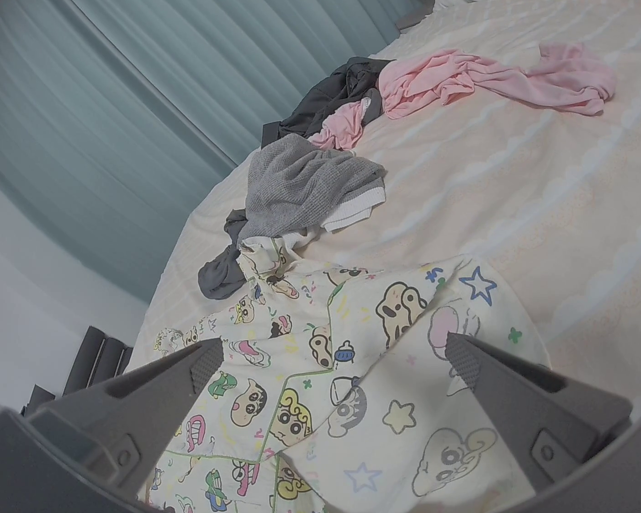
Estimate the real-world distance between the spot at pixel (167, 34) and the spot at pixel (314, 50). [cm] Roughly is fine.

Approx. 82 cm.

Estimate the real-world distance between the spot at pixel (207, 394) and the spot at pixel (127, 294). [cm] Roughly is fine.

Approx. 230 cm.

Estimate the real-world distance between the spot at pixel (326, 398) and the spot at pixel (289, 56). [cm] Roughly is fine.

Approx. 144 cm.

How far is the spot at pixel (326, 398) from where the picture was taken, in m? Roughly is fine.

Approx. 0.18 m.

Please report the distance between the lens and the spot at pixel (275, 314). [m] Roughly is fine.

Approx. 0.26 m.

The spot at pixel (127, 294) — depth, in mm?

Approx. 1857 mm.

